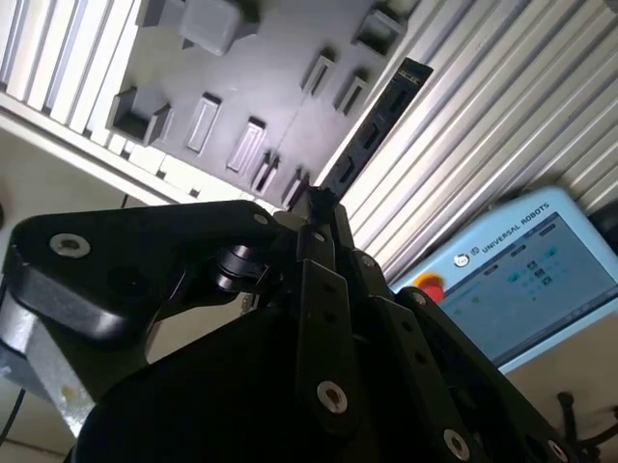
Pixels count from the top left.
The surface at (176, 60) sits 341 millimetres from the camera.
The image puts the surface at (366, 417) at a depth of 71 millimetres.
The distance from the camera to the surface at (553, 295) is 452 millimetres.
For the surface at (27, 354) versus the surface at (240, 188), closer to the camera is the surface at (27, 354).
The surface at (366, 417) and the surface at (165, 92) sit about 357 millimetres from each other.
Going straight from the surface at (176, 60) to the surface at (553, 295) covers 486 millimetres.
